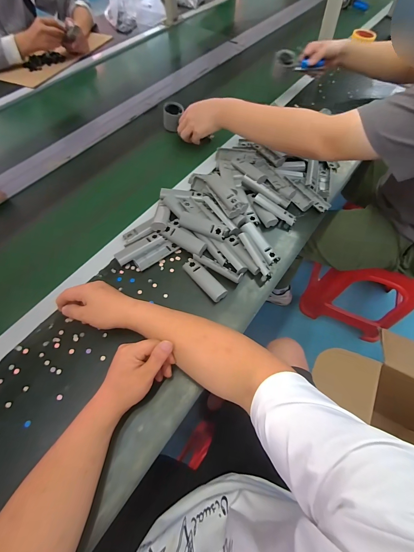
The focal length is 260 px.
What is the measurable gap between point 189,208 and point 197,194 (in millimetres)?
61

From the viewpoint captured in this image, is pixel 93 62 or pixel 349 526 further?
pixel 93 62

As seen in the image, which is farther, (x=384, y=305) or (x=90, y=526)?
(x=384, y=305)

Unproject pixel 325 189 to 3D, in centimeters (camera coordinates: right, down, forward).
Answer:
(29.9, -21.8, 65.8)

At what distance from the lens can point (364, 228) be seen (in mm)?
780

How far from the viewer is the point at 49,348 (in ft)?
1.488

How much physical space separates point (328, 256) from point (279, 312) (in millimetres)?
521

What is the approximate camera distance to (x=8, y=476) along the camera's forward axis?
1.197 feet

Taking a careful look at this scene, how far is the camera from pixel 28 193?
0.665m

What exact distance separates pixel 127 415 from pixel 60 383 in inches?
5.02

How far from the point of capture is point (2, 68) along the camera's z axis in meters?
1.016

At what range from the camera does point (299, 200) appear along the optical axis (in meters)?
0.641

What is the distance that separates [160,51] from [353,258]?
1.540 metres

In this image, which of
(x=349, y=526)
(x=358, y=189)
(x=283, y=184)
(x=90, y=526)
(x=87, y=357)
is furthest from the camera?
(x=358, y=189)

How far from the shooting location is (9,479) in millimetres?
364

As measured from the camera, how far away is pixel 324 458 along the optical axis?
246mm

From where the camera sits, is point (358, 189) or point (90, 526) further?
point (358, 189)

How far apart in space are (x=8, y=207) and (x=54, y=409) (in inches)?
19.90

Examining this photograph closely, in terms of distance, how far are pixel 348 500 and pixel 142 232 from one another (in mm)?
523

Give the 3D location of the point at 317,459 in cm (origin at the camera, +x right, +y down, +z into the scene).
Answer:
(10.5, 17.4, 24.9)

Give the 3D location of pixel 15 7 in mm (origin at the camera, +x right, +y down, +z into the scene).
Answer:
(-830, -1160, 1132)

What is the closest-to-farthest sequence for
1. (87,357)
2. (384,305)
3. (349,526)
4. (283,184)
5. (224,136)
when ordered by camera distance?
(349,526), (87,357), (283,184), (224,136), (384,305)

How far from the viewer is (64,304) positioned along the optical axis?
0.450m
